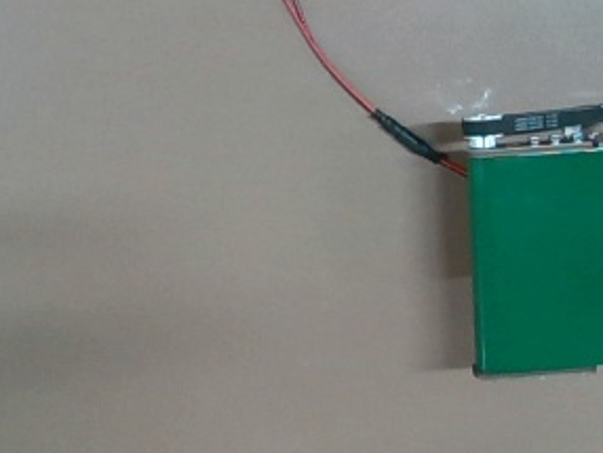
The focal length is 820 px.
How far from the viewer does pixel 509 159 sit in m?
0.535

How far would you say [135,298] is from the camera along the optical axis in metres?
0.618

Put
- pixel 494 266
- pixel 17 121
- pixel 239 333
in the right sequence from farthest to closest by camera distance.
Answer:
pixel 239 333
pixel 17 121
pixel 494 266

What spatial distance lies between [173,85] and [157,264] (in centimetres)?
13.4

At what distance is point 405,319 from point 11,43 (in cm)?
35.5

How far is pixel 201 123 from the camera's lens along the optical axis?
592 mm

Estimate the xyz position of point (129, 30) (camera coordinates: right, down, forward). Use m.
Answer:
(-0.124, -0.141, 0.576)

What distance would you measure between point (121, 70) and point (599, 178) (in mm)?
339

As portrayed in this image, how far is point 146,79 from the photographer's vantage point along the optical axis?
584mm

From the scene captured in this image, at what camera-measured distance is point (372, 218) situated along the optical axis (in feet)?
2.005

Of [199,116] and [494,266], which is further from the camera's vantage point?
[199,116]

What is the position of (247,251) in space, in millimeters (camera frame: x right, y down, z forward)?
(-41, 18, 613)

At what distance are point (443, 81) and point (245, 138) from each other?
5.91 inches

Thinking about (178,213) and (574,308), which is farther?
(178,213)

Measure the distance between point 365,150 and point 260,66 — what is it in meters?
0.099

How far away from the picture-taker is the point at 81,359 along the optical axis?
0.626 meters

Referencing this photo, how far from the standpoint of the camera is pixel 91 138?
59.2 centimetres

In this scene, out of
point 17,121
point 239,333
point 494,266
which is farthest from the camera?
point 239,333

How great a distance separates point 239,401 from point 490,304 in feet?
0.687

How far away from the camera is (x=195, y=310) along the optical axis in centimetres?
62.1

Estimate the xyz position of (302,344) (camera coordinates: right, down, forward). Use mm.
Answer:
(0, 89, 630)

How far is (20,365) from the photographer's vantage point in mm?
626

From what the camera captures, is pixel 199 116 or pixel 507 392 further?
pixel 507 392
